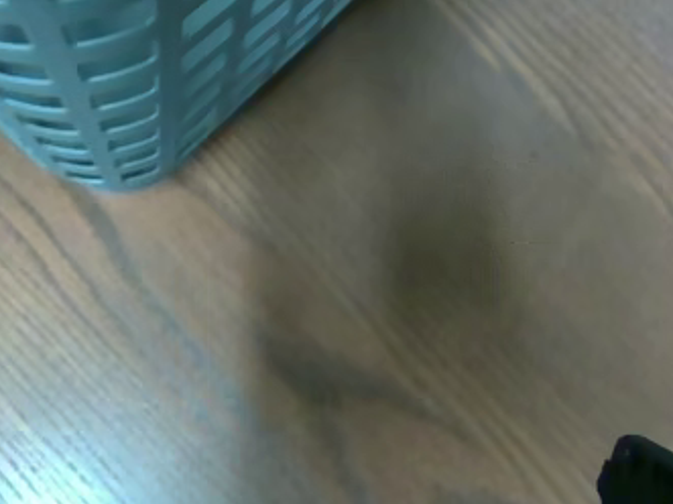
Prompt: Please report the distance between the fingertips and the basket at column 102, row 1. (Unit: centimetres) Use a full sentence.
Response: From the fingertips, the distance to the basket at column 102, row 1 comes to 12.9 centimetres.

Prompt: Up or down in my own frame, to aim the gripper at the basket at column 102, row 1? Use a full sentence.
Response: For pointing at the basket at column 102, row 1, the required vertical shift in the tool frame is up.

